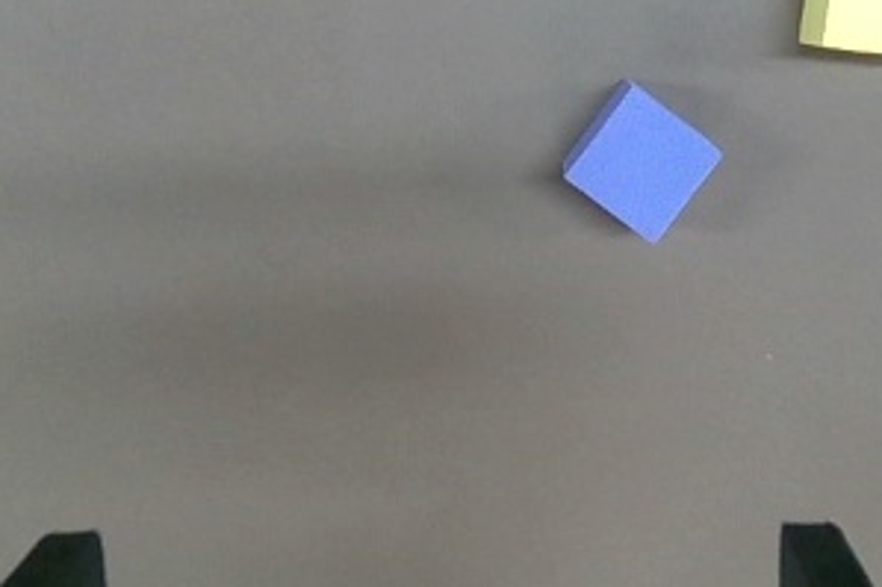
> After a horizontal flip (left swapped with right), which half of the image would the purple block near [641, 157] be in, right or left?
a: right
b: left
b
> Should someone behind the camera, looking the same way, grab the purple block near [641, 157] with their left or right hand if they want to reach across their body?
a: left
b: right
a
